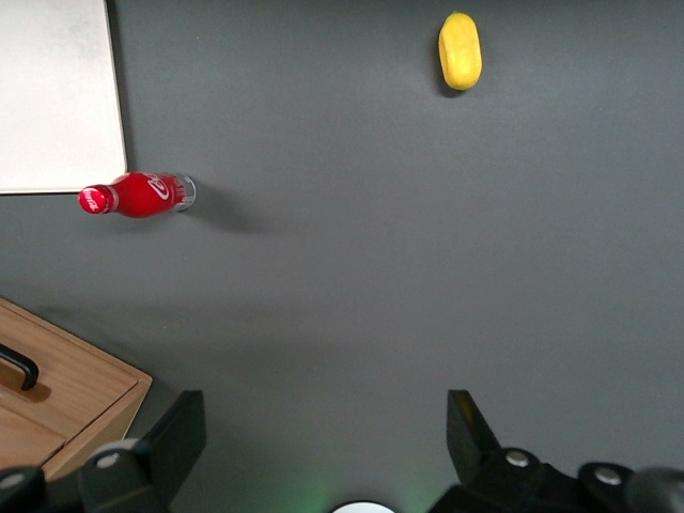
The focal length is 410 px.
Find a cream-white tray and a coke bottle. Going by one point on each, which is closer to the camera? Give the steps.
Cream-white tray: pixel (53, 96), depth ≈ 54.3 cm
Coke bottle: pixel (137, 195), depth ≈ 44.2 cm
Compare the depths: 44.2 < 54.3
Closer to the camera: coke bottle
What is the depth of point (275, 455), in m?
0.64
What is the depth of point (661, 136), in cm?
54.3
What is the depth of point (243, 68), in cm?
53.4
